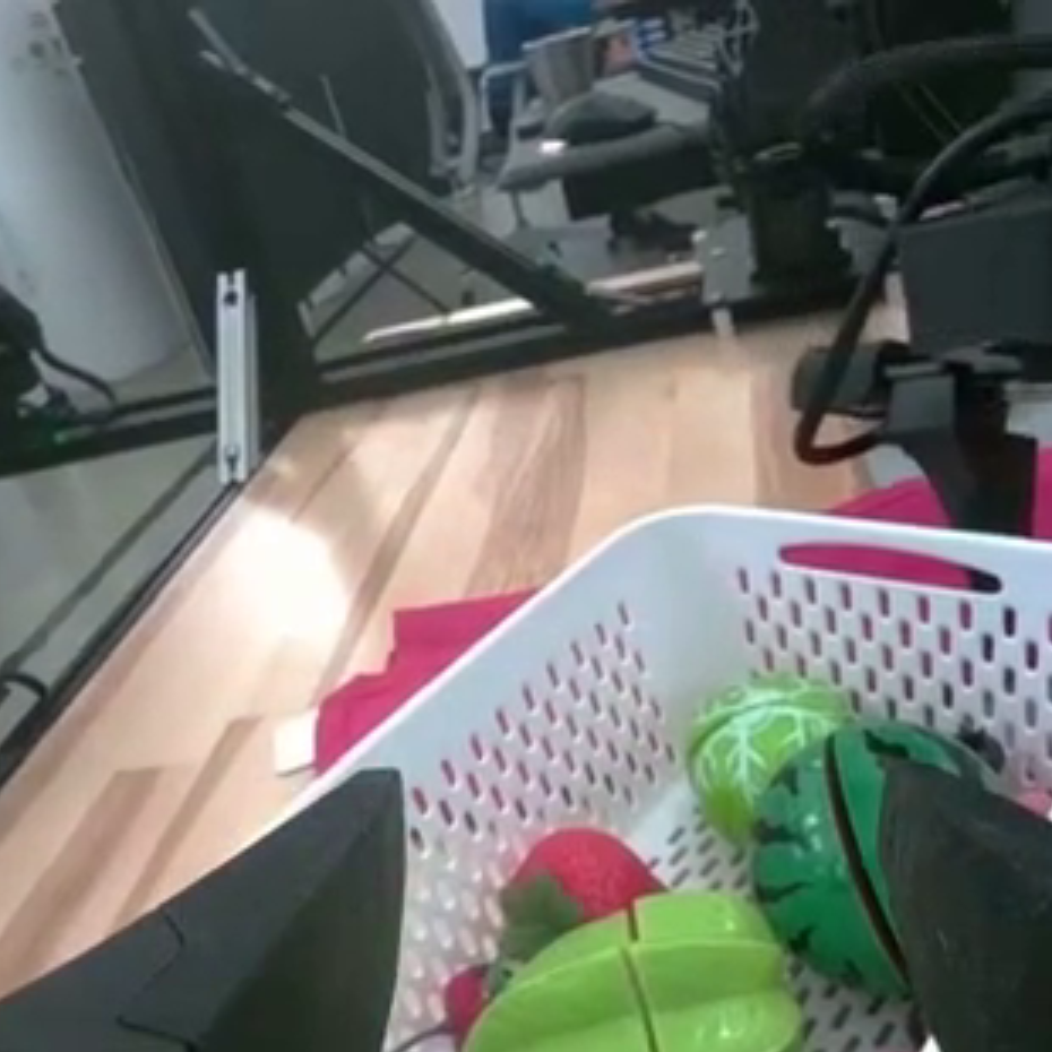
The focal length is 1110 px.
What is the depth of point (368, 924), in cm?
8.9
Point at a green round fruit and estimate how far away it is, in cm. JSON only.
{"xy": [819, 812], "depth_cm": 25.8}
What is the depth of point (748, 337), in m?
0.694
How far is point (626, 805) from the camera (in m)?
0.330
